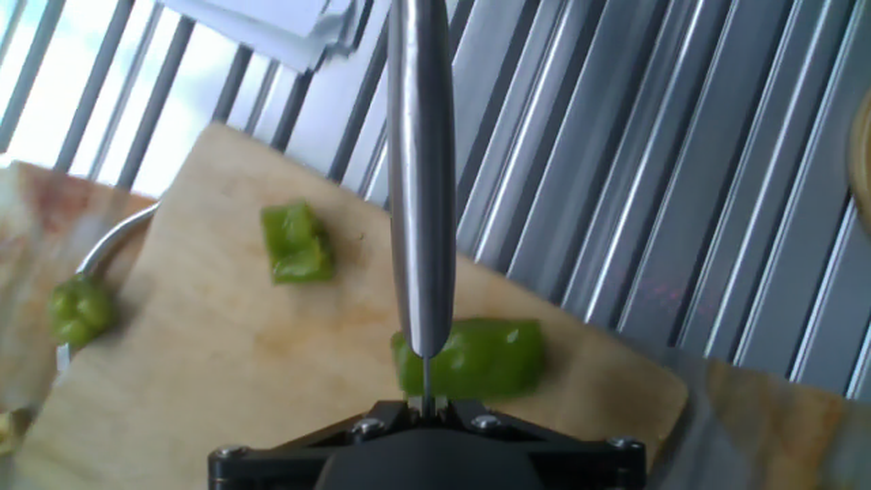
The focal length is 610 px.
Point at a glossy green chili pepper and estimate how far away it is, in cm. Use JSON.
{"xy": [294, 233], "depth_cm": 34.1}
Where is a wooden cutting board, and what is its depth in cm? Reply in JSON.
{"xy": [242, 360], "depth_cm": 36.2}
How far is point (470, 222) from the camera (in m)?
0.387
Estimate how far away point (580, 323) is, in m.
0.371
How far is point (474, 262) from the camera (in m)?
0.371
